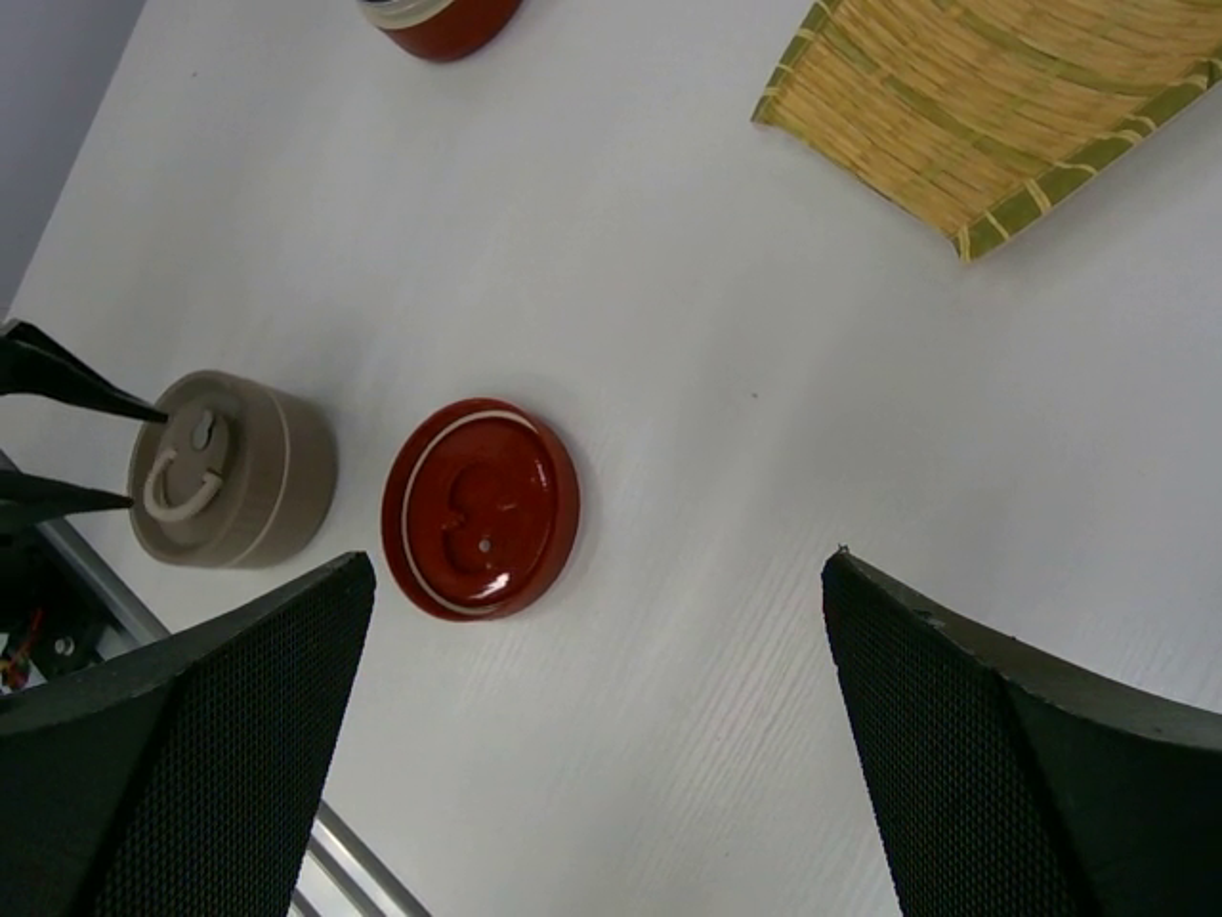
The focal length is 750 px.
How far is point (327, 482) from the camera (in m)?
0.453
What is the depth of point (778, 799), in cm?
31.1
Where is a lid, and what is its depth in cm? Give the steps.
Position in the image: (482, 501)
Opposite edges: (480, 400), (480, 619)
Span in pixels = 619 − 400 = 219 px
Real span ≈ 11.6 cm
Depth = focal length × real span / span in pixels = 750 × 11.6 / 219 = 39.7 cm
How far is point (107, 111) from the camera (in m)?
0.676
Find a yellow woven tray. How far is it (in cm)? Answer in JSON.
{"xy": [974, 109], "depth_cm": 30.7}
